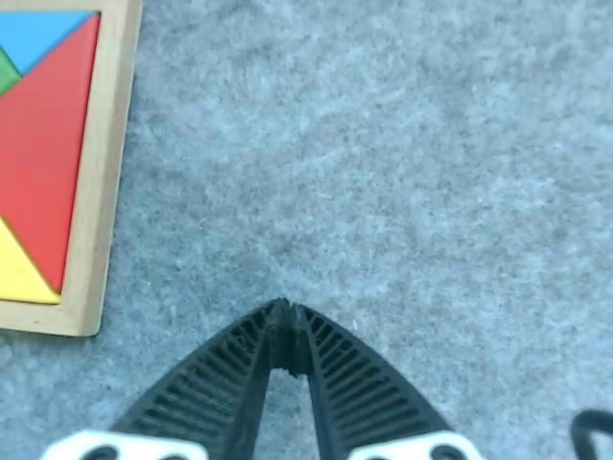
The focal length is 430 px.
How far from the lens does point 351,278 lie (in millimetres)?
137

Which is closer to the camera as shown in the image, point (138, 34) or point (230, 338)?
point (230, 338)

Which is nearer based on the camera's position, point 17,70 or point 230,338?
point 230,338

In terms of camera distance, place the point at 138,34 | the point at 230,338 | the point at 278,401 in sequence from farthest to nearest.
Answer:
the point at 138,34, the point at 278,401, the point at 230,338

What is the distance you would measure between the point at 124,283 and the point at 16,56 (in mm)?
89

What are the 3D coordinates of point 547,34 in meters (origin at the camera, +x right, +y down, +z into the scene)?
(0.074, -0.063, 0.140)

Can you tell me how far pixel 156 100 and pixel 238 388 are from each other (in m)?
0.108

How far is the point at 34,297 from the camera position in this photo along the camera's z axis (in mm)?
137

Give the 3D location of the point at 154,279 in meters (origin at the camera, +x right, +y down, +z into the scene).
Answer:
(-0.054, 0.016, 0.144)

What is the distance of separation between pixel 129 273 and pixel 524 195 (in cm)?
13.0

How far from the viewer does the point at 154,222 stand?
14.7cm

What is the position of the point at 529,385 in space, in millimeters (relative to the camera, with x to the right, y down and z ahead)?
(62, 46, 128)

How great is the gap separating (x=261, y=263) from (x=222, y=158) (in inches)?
1.50

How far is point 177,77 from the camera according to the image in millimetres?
153

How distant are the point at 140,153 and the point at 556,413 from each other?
0.155 meters

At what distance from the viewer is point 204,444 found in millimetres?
78

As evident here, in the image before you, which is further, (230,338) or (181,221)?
(181,221)

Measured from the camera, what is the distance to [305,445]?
5.20 inches

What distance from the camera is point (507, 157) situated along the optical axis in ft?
0.448

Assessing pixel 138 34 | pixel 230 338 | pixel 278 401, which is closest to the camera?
pixel 230 338

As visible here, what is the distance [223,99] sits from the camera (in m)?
0.149

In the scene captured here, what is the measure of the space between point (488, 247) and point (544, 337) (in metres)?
0.031

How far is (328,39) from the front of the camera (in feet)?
0.484
